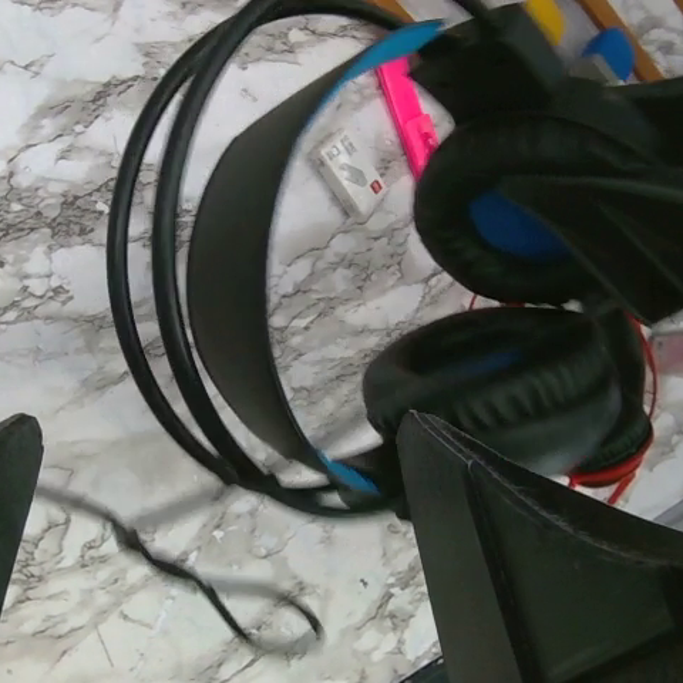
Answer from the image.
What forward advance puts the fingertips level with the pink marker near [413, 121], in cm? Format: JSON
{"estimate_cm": 34.5}
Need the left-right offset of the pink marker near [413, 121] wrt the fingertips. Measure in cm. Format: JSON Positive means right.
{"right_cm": 13.0}
